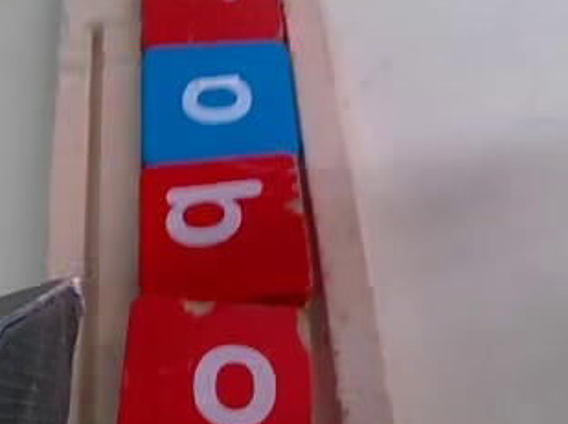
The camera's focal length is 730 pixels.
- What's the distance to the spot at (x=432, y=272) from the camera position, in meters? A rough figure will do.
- Looks like 0.14 m.
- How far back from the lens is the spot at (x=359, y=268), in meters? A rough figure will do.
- Approximately 0.14 m.
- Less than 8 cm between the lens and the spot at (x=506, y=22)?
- no
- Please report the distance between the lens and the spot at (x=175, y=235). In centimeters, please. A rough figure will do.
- Its depth is about 14 cm.
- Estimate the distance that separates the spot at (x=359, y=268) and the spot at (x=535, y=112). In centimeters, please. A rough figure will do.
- Somewhere around 6 cm.
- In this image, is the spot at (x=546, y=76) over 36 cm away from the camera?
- no
